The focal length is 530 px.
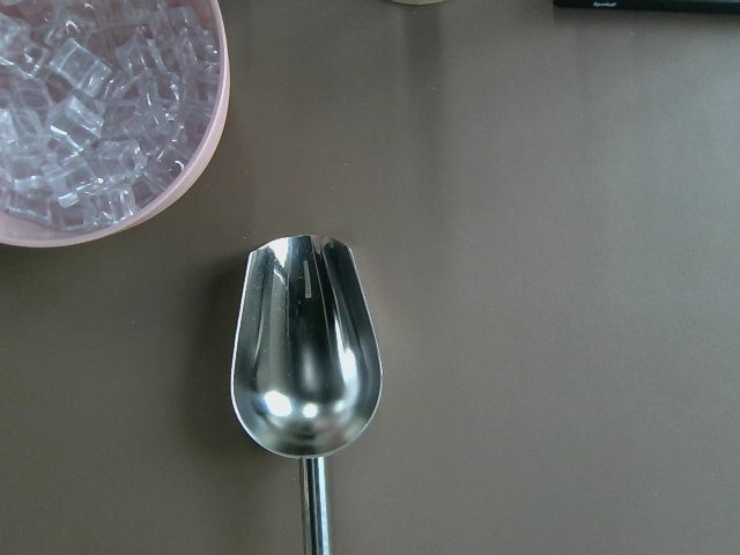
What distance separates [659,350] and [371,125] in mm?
266

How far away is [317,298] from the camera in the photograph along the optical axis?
367 millimetres

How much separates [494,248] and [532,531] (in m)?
0.208

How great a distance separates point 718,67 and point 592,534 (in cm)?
35.4

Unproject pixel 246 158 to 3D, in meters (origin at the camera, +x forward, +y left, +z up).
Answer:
(0.385, 0.090, 0.084)

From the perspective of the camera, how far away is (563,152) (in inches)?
15.29

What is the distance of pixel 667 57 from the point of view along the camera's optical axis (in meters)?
0.389

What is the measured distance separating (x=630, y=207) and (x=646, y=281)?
0.055 metres

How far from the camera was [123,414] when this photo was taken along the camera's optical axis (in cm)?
38.3

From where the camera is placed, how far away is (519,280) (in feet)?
1.273

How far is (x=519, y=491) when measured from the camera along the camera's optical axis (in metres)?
0.388

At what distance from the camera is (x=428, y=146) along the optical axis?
1.269 ft

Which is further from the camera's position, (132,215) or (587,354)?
(587,354)

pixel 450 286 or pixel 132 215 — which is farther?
pixel 450 286

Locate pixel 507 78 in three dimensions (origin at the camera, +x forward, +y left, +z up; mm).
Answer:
(388, -98, 143)

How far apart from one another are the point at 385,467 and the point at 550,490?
12.1cm

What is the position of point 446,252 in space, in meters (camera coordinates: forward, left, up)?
(0.387, -0.055, 0.017)

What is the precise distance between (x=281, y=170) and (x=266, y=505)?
0.242 metres

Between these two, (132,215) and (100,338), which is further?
(100,338)

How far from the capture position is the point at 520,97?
388 millimetres

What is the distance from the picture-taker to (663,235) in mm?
389
